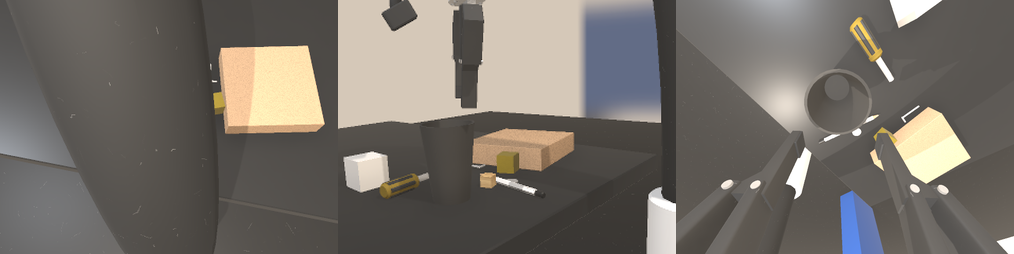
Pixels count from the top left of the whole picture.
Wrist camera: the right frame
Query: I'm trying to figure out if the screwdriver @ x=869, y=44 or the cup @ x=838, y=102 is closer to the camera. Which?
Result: The screwdriver.
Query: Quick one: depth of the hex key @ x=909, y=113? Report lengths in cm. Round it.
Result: Roughly 25 centimetres.
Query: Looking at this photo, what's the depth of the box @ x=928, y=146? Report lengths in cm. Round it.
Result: Roughly 25 centimetres.
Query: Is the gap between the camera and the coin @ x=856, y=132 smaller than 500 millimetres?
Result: Yes.
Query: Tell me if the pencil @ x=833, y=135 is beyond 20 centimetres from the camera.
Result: Yes.
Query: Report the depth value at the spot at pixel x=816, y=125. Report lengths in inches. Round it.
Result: Roughly 5 inches.
